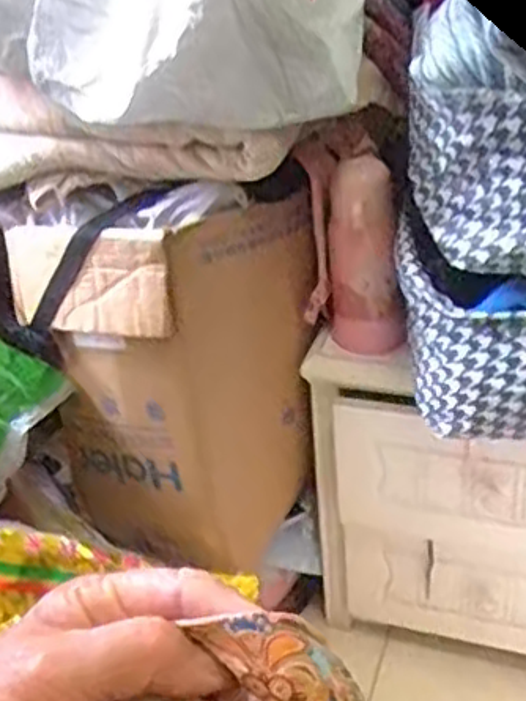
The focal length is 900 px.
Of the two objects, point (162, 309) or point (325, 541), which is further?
point (325, 541)

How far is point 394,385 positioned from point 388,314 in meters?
0.086

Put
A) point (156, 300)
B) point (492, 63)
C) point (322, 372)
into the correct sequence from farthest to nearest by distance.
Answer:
point (322, 372) > point (156, 300) > point (492, 63)

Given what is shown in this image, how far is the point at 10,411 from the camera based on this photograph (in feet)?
3.279

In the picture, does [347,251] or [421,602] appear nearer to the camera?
[347,251]

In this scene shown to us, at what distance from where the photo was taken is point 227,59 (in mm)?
809

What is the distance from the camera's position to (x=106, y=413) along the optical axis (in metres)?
1.031

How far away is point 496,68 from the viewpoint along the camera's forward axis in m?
0.682

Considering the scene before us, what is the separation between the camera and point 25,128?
97.8 cm

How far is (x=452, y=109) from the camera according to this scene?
0.726m

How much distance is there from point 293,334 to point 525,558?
0.390m

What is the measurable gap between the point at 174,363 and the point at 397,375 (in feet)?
0.864

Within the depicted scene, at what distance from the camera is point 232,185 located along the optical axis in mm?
922

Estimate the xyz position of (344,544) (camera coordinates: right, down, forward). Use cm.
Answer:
(10.7, 25.6, 119.6)

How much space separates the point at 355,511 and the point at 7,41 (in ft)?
2.250

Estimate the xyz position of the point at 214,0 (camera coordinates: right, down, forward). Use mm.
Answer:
(-42, -306, 781)

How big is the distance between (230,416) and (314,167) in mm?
301

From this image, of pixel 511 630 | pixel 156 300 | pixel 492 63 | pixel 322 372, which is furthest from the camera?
pixel 511 630

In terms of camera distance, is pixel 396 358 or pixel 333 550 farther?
pixel 333 550

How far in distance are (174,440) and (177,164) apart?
31.5 centimetres

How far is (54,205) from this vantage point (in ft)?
3.293

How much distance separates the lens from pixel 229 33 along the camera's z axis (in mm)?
799

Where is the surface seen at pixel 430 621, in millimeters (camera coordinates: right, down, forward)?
(229, 370, 1238)
